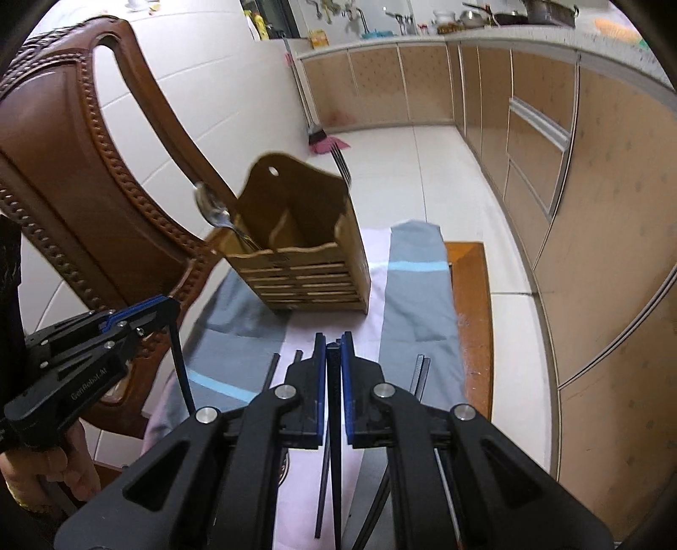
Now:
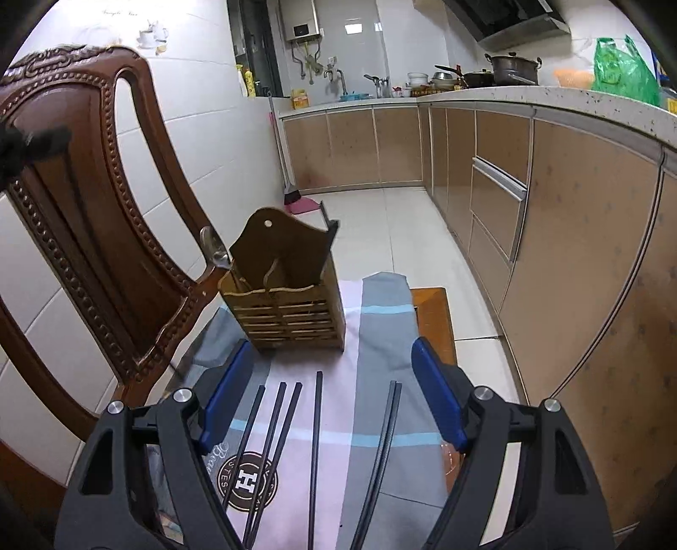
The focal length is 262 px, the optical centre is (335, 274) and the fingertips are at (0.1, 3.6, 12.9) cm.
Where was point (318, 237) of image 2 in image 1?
[332, 187]
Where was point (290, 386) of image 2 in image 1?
[307, 355]
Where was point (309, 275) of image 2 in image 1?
[324, 230]
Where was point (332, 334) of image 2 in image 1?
[353, 296]
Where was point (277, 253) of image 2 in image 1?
[286, 206]
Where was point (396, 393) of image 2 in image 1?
[423, 371]
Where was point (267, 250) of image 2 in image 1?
[275, 203]
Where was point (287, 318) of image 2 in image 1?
[302, 280]
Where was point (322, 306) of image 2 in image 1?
[340, 267]
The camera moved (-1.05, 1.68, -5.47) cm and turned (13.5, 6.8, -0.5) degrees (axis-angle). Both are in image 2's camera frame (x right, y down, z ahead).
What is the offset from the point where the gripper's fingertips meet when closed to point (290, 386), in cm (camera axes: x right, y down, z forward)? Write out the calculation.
Match in image 1: (307, 355)
Lens distortion: too large to triangulate
Estimated depth: about 32.5 cm
Right of the camera: about -5.9 cm
Down from the camera: about 15.1 cm
Offset = (right, down, depth) - fingertips = (-5.9, 15.1, 32.5) - (0.1, 3.6, 12.9) = (-6.0, 11.5, 19.6) cm
Between the fingers? no
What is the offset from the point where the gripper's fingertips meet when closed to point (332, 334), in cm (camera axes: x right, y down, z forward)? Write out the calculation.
Match in image 1: (353, 296)
Lens distortion: small
With the camera's turn undone = (353, 296) rotated by (-13.5, -6.8, 0.5) degrees = (321, 361)
Parallax in y = 361 - 334 = 27 px
Pixels from centre = 361 - 274 = 87 px
Depth = (focal length * move down - pixels from centre * move ahead) / parallax = (262 * 1.68 - 87 * (-5.47)) / 27 = (440.16 - (-475.89)) / 27 = 916.05 / 27 = 33.9 cm
Right of the camera = (x - centre x) * depth / focal length = (332 - 335) * 33.9 / 262 = -0.4 cm
Down from the camera = (y - centre y) * depth / focal length = (334 - 274) * 33.9 / 262 = 7.8 cm
Offset = (right, down, depth) - fingertips = (-0.4, 7.8, 33.9) - (0.1, 3.6, 12.9) = (-0.5, 4.2, 21.0) cm
Between the fingers? no
